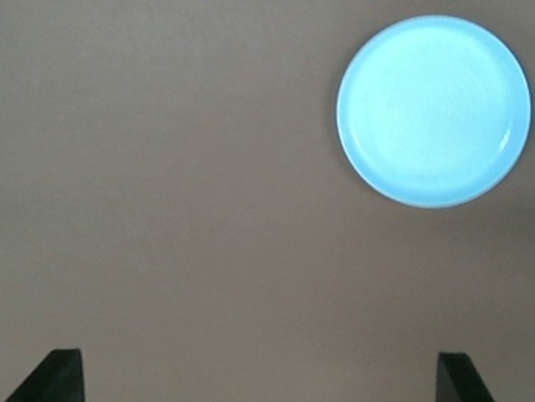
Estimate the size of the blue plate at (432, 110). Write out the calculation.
Actual size ≈ 18.9 cm
Edge pixels: (336, 112), (531, 112)
Apparent size = 531 - 336 = 195 px
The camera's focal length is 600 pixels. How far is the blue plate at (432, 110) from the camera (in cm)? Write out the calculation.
Depth = focal length * actual size / apparent size = 600 * 18.9 / 195 = 58.2 cm
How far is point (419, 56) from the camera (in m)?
0.590
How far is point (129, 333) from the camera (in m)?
0.686
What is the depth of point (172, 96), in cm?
63.7
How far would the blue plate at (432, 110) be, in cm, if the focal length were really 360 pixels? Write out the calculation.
Depth = focal length * actual size / apparent size = 360 * 18.9 / 195 = 34.9 cm
